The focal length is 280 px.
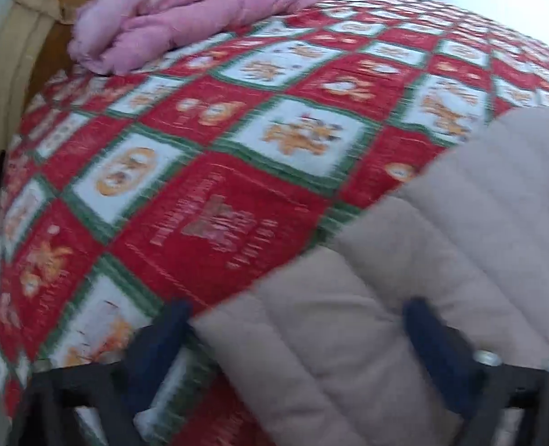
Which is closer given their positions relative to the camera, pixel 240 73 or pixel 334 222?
pixel 334 222

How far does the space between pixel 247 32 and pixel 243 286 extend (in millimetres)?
439

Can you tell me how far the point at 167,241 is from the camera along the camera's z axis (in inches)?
5.69

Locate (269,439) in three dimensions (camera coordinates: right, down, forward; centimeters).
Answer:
(-0.4, 8.4, 8.4)

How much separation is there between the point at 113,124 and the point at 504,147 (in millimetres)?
351

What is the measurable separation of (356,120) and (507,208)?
0.420 ft

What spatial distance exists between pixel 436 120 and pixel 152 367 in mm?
252

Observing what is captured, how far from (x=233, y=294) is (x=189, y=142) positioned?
0.125 metres

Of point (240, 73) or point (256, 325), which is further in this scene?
point (240, 73)

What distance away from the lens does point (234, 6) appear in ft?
1.288

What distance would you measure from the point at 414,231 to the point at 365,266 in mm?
31

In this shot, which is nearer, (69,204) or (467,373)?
(467,373)

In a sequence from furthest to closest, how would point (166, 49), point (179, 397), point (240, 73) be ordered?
point (166, 49), point (240, 73), point (179, 397)

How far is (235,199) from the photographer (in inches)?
6.18

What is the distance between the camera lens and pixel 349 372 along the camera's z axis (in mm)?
89

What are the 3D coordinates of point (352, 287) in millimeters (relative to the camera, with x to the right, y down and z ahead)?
(33, 27, 111)

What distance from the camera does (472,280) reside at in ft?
0.328

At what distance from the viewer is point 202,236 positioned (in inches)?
5.68

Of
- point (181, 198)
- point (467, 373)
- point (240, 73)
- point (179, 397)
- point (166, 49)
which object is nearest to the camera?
point (467, 373)

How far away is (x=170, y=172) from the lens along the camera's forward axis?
0.178 meters

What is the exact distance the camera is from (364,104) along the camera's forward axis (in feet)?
0.704

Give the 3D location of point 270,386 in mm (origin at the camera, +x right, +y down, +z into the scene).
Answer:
(-2, 60, 89)

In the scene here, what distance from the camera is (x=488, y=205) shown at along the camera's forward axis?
0.122m
